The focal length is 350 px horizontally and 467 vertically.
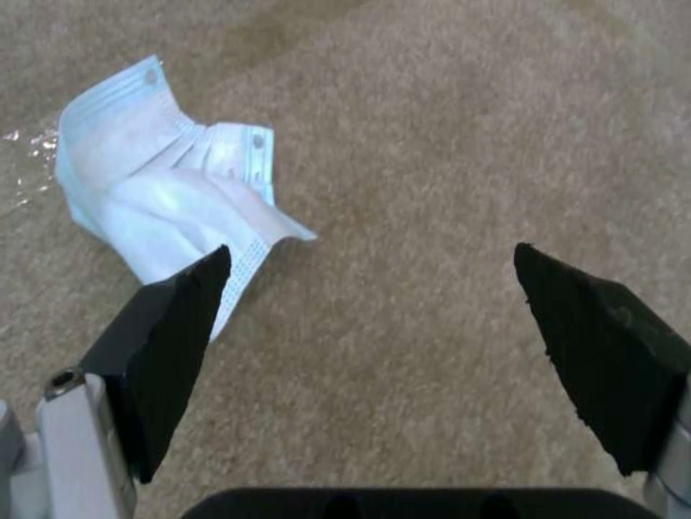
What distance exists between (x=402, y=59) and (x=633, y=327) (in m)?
0.256

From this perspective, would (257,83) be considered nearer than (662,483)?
No

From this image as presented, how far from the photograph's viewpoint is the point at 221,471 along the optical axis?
14.9 cm

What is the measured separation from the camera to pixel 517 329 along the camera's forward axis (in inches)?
7.91

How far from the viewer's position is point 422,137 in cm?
25.7

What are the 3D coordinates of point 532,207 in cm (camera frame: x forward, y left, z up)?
(24.4, -12.8, 2.7)

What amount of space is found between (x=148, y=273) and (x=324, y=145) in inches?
4.94

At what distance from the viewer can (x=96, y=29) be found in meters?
0.250

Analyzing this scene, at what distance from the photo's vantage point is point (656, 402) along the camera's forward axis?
0.236 feet

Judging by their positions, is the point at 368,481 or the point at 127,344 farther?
the point at 368,481

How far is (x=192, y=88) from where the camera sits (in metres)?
0.242

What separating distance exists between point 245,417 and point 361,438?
53 millimetres

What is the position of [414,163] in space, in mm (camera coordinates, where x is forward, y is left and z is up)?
(244, -47, 50)

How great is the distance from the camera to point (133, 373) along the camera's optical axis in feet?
0.238

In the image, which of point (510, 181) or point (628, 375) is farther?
point (510, 181)

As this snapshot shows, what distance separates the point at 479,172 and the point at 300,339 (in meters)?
0.157

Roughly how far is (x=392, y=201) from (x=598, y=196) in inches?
6.30

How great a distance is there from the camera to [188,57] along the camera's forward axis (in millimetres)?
253

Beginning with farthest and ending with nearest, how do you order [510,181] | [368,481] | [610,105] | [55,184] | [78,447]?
[610,105] → [510,181] → [55,184] → [368,481] → [78,447]

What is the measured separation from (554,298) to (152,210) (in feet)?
0.551

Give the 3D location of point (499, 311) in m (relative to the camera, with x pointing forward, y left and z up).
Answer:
(0.204, -0.088, -0.022)

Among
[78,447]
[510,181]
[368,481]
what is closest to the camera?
[78,447]

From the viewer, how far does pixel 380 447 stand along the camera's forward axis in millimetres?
163
